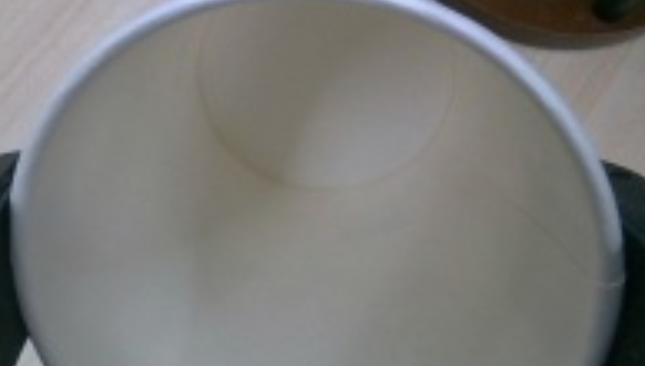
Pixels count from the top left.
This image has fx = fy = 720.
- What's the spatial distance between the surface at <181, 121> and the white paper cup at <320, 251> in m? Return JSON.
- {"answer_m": 0.032}
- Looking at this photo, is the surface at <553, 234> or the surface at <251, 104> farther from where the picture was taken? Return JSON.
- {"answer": "surface at <251, 104>"}
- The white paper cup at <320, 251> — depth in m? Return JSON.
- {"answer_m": 0.122}
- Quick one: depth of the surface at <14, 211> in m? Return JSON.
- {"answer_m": 0.079}
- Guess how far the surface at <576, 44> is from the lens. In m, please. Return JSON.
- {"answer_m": 0.212}
